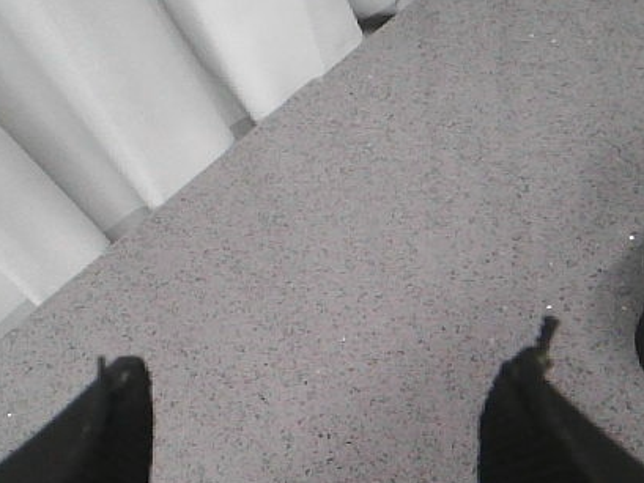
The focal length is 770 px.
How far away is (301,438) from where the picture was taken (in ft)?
1.595

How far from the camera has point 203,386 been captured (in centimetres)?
51.8

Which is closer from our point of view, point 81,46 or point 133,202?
point 81,46

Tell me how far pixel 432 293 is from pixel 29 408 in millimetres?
283

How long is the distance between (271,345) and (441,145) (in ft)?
0.661

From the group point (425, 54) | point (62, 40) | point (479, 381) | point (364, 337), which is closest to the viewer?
point (62, 40)

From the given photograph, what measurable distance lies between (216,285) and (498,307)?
0.648 ft

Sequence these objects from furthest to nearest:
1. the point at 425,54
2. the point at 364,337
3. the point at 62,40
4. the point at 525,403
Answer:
the point at 425,54 > the point at 364,337 > the point at 62,40 > the point at 525,403

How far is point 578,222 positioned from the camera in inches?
20.91

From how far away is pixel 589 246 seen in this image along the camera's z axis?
52.0 centimetres

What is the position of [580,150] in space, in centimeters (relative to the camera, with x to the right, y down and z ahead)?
(18.8, -6.7, 56.4)

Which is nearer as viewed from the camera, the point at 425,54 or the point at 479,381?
the point at 479,381

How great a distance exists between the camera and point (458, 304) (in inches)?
20.26

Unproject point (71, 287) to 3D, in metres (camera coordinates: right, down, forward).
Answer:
(-0.187, 0.034, 0.584)

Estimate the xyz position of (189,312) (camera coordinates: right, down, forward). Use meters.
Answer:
(-0.093, 0.050, 0.552)

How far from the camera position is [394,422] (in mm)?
480

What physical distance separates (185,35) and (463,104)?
0.222 m

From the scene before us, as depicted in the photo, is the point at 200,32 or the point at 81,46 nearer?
the point at 81,46

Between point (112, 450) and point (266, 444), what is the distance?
1.339 ft

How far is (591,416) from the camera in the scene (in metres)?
0.458

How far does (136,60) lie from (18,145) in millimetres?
93

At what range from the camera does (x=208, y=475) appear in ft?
1.594

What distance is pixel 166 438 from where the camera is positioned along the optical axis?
0.505 meters
